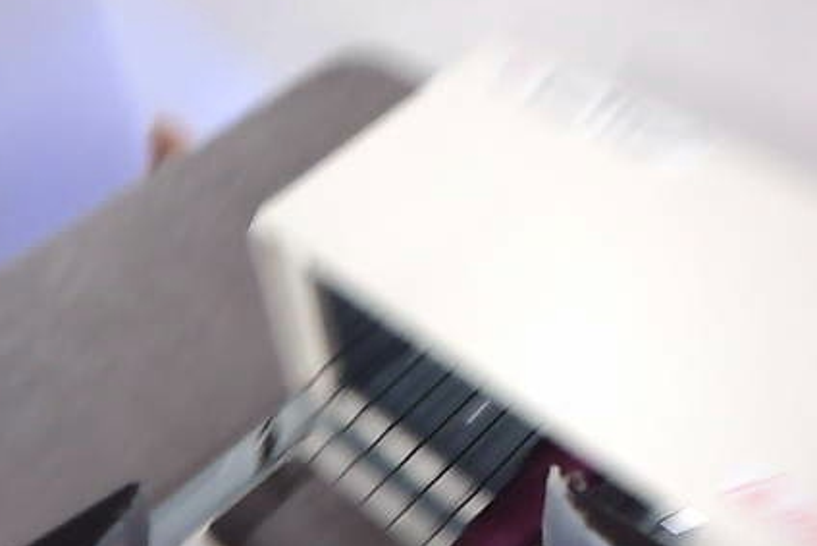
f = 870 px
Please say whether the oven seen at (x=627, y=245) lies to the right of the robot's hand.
Yes
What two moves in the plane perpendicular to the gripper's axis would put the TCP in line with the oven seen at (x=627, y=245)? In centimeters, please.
14.0 centimeters right, 4.5 centimeters down
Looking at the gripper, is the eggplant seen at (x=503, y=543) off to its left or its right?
Right
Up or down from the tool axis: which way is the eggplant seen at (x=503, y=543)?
Down
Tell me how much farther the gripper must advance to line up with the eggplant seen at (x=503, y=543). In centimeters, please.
Approximately 27.4 centimeters
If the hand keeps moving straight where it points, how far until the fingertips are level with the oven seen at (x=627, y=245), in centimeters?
Approximately 31.4 centimeters
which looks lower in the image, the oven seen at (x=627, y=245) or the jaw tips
The jaw tips
